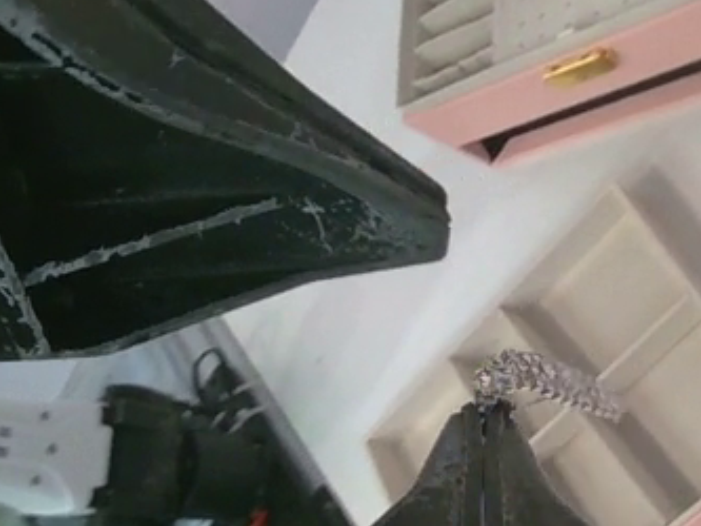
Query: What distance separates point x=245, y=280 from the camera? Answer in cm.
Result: roughly 18.4 cm
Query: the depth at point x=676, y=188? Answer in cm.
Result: roughly 45.6 cm
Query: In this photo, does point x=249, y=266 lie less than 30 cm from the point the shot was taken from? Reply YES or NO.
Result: YES
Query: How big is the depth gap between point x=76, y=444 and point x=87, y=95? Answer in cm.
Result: roughly 38.5 cm
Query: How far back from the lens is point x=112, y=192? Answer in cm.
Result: roughly 16.4 cm
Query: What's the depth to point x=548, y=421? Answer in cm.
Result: roughly 46.8 cm
